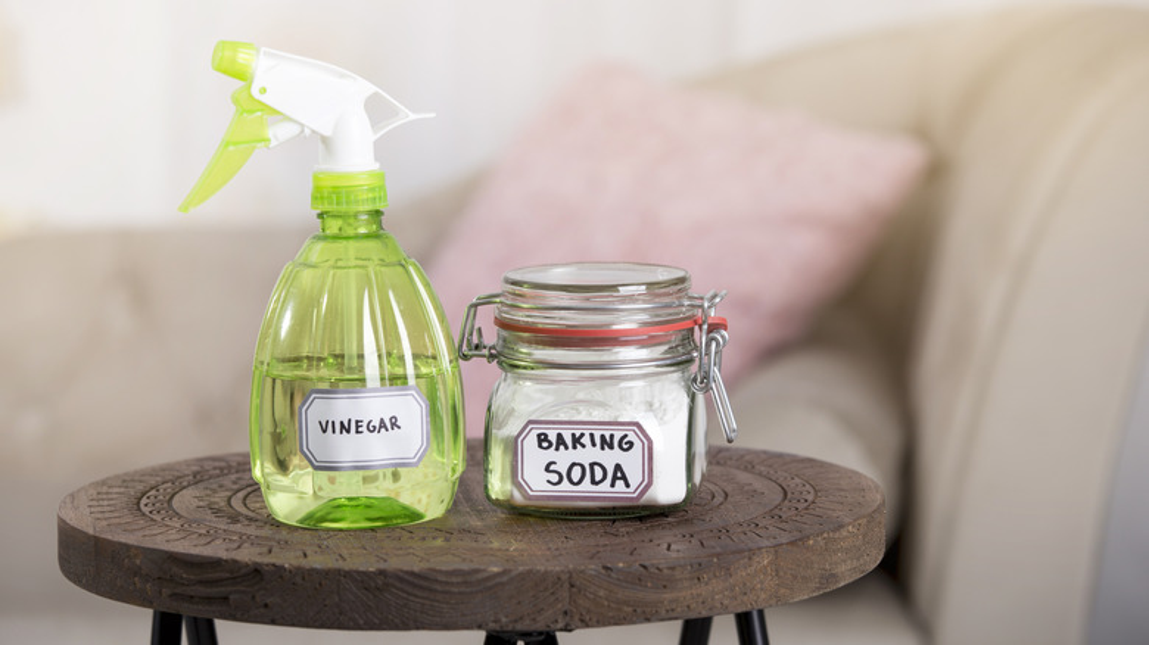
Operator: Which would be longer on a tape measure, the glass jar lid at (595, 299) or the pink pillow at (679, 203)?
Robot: the pink pillow
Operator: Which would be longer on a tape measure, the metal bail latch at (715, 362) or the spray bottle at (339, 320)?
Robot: the spray bottle
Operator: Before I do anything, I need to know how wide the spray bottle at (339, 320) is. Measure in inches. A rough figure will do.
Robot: 3 in
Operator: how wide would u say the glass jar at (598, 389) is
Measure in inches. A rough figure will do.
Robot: 5 in
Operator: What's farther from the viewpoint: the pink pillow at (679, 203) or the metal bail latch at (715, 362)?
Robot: the pink pillow
